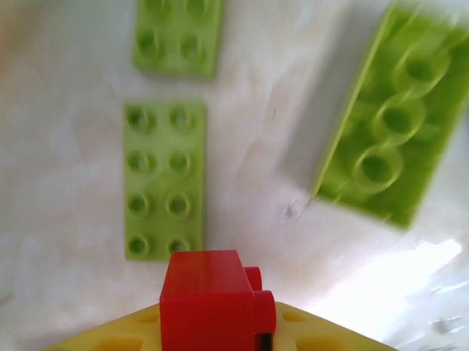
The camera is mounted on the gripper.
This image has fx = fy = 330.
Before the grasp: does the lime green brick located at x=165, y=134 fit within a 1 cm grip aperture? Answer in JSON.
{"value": false}
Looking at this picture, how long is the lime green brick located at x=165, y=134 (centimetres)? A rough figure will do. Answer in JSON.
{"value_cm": 6}
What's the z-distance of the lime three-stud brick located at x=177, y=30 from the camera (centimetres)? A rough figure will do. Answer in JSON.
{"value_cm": 12}
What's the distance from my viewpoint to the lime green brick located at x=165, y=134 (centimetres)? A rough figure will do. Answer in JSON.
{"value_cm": 12}
